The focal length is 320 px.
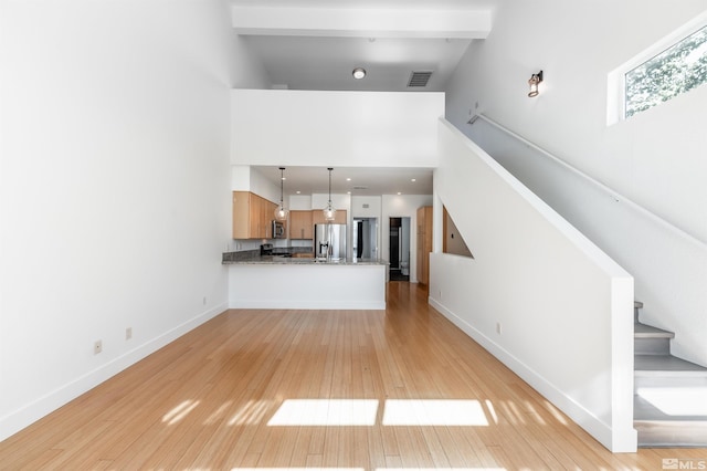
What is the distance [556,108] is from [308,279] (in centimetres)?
441

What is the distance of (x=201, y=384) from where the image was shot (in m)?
2.73

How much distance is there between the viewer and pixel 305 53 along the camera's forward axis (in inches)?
266

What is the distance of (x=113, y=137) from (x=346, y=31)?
13.7 feet

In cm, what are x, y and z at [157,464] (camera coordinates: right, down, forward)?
(-108, 126, 177)

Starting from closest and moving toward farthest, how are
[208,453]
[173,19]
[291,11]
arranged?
[208,453] < [173,19] < [291,11]

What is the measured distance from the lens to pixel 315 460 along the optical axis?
1809 mm

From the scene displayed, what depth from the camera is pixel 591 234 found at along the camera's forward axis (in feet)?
10.8

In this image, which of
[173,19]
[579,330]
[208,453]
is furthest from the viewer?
[173,19]

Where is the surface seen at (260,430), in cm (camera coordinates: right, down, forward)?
(-60, 126, 209)

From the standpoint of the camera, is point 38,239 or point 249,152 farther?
point 249,152

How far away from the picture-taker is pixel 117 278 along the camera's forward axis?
2.92 metres

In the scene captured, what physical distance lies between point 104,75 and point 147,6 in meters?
1.13

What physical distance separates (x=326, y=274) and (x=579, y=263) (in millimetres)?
4118

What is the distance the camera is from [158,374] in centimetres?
292

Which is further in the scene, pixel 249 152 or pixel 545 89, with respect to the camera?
pixel 249 152

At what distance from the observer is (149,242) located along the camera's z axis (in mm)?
3363

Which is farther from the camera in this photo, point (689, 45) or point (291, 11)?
point (291, 11)

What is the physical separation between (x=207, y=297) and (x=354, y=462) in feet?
12.3

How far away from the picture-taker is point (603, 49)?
3.29 meters

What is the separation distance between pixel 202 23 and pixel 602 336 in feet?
18.5

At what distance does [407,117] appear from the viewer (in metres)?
5.77

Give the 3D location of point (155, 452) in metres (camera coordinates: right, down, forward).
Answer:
(-1.15, 1.26, 1.87)
